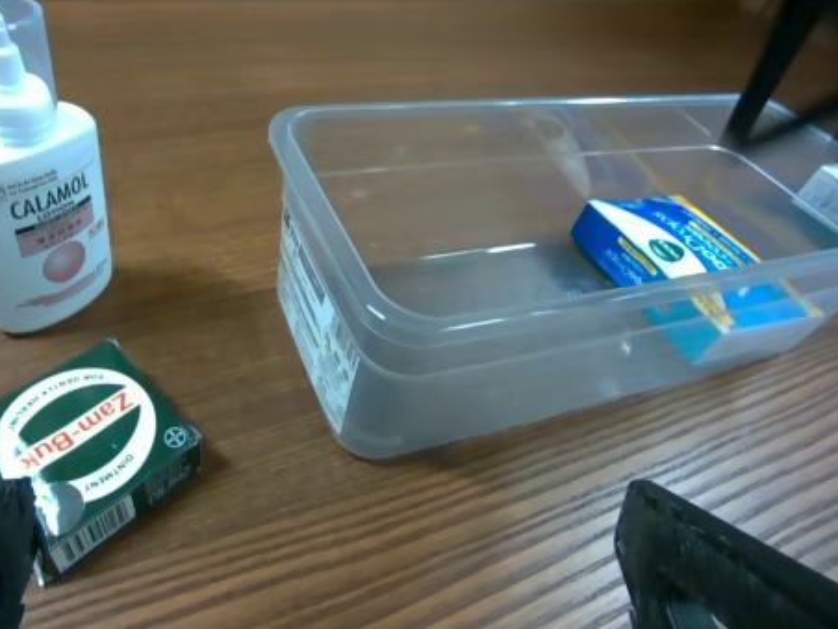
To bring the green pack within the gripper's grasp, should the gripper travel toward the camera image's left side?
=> Yes
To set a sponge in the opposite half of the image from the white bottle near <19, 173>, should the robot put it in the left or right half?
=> Right
